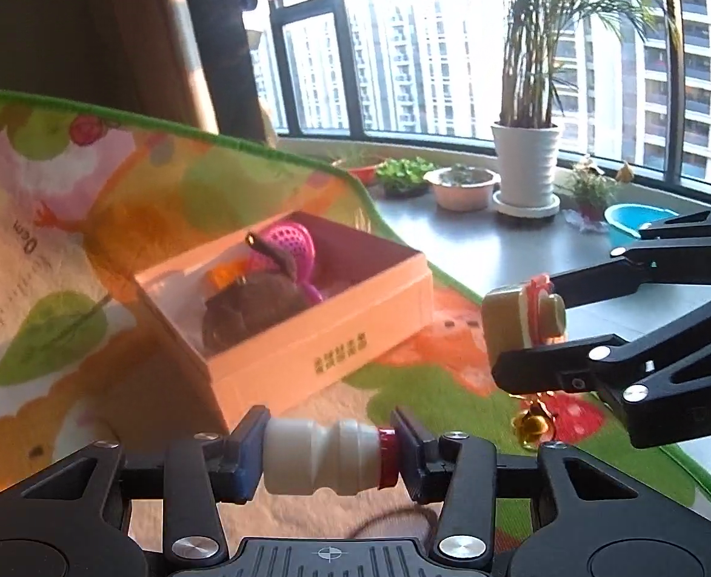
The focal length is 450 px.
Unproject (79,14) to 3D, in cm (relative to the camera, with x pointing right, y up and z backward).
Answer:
(-72.6, 75.7, -88.8)

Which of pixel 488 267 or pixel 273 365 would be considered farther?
pixel 488 267

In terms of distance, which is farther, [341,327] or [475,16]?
[475,16]

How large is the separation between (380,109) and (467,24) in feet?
2.86

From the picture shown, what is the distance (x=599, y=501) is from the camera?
6.6cm

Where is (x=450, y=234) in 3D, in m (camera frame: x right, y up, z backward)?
(0.410, 0.234, -1.927)

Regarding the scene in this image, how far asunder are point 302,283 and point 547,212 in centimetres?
175.8

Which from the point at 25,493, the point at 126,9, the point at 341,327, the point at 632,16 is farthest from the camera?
the point at 632,16

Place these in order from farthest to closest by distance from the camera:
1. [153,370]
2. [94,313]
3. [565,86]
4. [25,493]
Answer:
[565,86] > [94,313] > [153,370] > [25,493]

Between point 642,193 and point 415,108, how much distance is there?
4.978 ft

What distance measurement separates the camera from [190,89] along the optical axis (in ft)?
2.53

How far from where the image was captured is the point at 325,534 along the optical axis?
0.23m

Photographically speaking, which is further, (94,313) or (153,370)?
(94,313)

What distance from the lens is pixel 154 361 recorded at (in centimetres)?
38.9

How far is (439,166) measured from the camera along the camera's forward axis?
8.092 ft

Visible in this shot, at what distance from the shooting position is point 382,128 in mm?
2917

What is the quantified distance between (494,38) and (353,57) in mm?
985

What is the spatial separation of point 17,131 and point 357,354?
0.49 meters

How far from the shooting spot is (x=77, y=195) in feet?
1.53

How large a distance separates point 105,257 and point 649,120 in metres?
2.17

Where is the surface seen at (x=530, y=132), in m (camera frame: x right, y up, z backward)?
(0.718, 0.638, -1.684)

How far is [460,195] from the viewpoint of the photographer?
2.09 m

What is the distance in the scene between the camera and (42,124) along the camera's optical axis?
0.43 m
